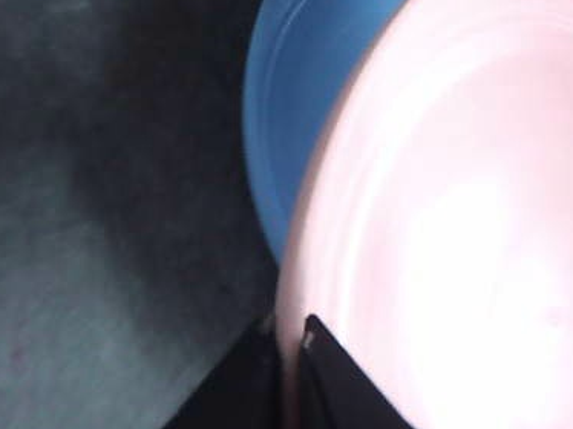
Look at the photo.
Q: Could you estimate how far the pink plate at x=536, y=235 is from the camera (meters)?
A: 0.179 meters
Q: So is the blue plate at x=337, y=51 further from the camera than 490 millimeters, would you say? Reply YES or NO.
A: NO
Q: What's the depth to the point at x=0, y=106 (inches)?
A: 8.1 inches
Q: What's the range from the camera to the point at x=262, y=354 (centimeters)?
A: 10.6 centimeters
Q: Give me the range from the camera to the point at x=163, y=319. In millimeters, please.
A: 230 millimeters
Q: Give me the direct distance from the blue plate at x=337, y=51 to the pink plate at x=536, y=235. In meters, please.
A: 0.120 meters
